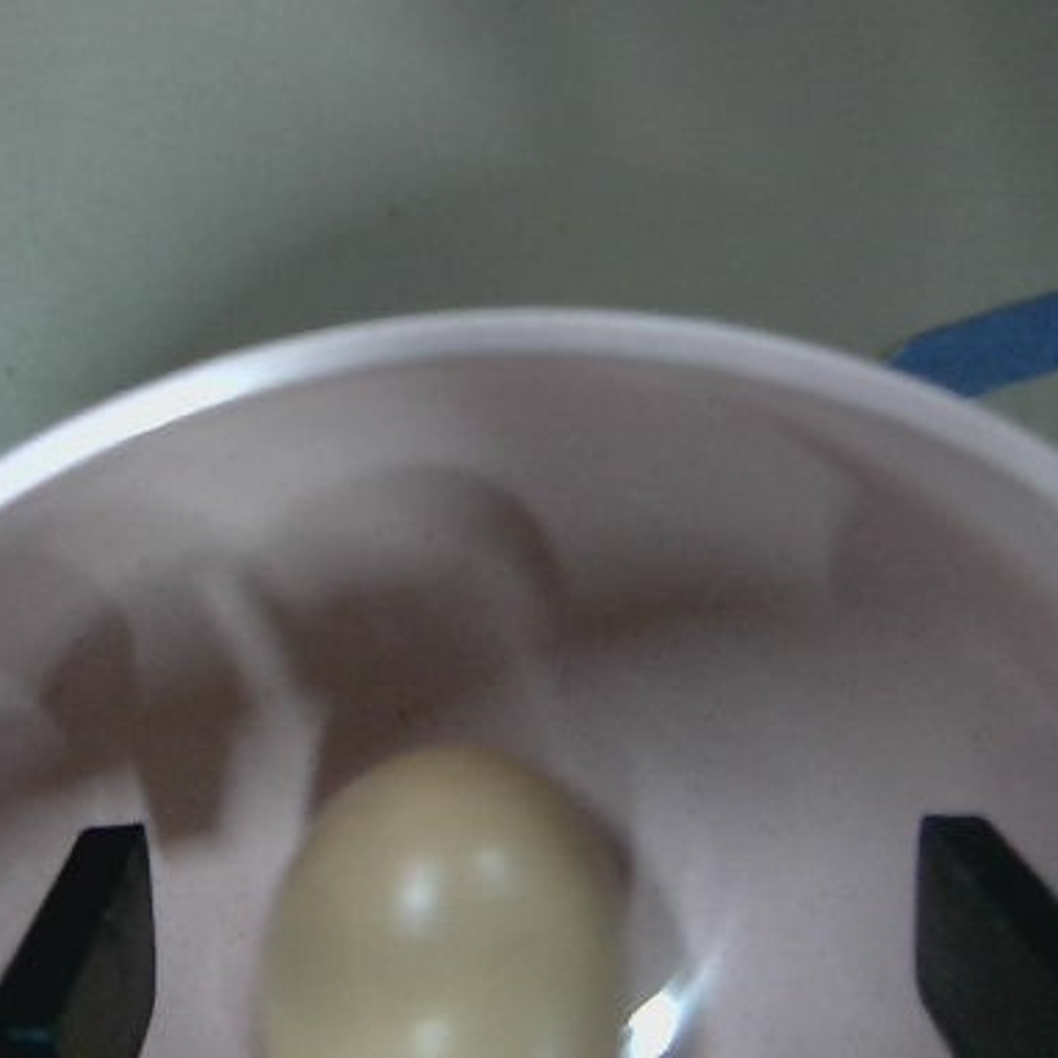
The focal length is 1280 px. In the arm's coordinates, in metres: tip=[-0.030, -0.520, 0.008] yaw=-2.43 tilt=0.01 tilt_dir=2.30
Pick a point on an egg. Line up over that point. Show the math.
Egg: pixel (444, 909)
Going straight down, the gripper lands at: (522, 857)
Error right in the image: about -0.011 m
Error up in the image: about 0.003 m
Image right, in the arm's axes = (cos(yaw), sin(yaw)) = (cos(-2.43), sin(-2.43)) = (-0.757, -0.653)
Image up, in the arm's axes = (-sin(yaw), cos(yaw)) = (0.653, -0.757)
Move = error right * image right + error up * image up = -0.011 * (-0.757, -0.653) + 0.003 * (0.653, -0.757) = (0.010, 0.005) m
Goal = tip + move = (-0.030, -0.520) + (0.010, 0.005) = (-0.020, -0.515) m
Distance to move = sqrt(0.010^2 + 0.005^2) = 0.011 m
Lined up to begin with (within 0.02 m)? 0.011 < 0.02, so yes
